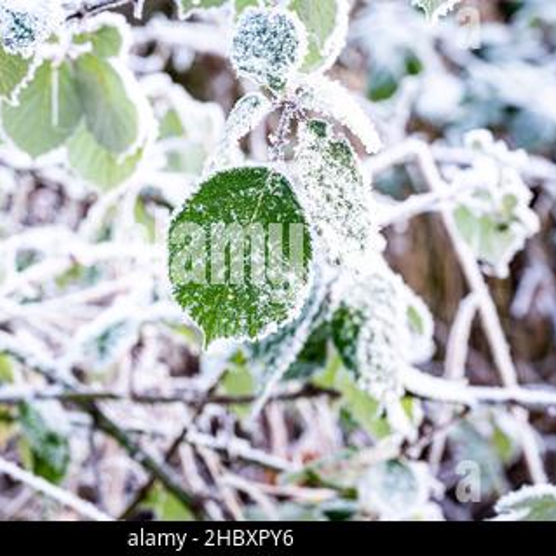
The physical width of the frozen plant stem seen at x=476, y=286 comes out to 0.6 cm.
